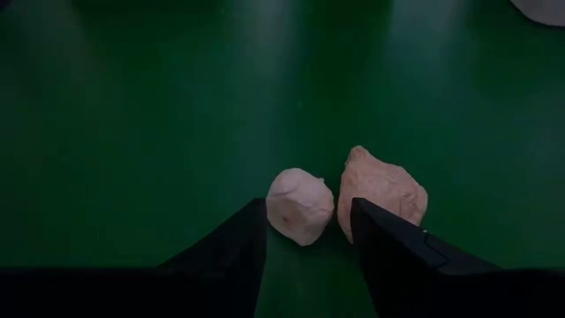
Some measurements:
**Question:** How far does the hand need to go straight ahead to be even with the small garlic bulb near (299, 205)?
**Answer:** 2 centimeters

